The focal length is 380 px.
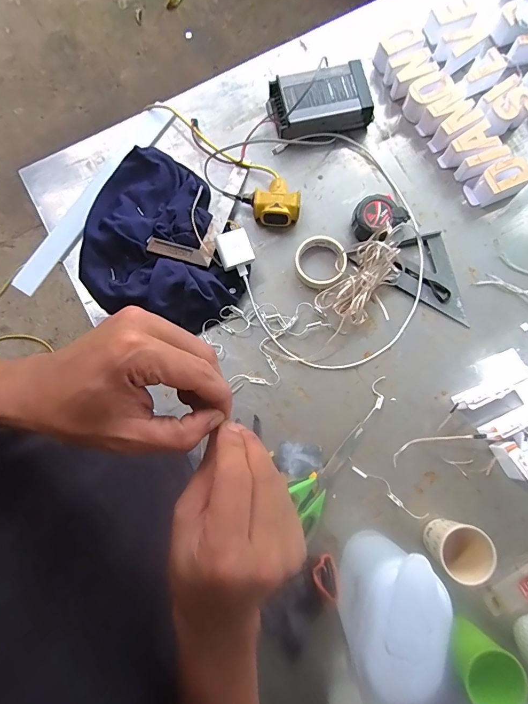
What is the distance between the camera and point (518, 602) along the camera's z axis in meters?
0.561

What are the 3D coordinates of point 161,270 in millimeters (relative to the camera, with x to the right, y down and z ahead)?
(-175, -138, 655)

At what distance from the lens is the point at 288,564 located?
0.685ft

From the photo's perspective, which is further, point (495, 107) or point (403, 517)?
point (495, 107)

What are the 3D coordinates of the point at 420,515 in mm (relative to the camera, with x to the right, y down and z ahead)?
(244, 254, 596)

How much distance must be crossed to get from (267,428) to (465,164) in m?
0.601

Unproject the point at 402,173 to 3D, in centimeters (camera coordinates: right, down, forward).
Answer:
(26.9, -34.6, 74.1)

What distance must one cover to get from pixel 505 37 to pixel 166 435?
1.021m

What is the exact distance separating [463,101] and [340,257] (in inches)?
15.40

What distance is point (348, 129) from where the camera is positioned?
74.1cm

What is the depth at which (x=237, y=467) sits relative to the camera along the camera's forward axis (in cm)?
21.6

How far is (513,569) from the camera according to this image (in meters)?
0.582

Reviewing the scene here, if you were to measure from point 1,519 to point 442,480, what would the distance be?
594 mm

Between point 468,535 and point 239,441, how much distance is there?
19.63 inches

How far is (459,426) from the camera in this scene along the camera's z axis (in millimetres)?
629

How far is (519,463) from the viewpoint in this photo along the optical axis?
574mm

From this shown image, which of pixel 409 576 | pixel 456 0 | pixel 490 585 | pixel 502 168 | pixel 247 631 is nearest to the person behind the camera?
pixel 247 631

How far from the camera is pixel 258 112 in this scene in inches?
30.13

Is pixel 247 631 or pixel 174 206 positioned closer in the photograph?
pixel 247 631

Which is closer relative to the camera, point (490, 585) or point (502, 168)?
point (490, 585)

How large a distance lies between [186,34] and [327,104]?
5.068ft

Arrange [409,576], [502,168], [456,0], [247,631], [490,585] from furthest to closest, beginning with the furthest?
[456,0] → [502,168] → [490,585] → [409,576] → [247,631]

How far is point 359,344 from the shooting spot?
66.5 cm
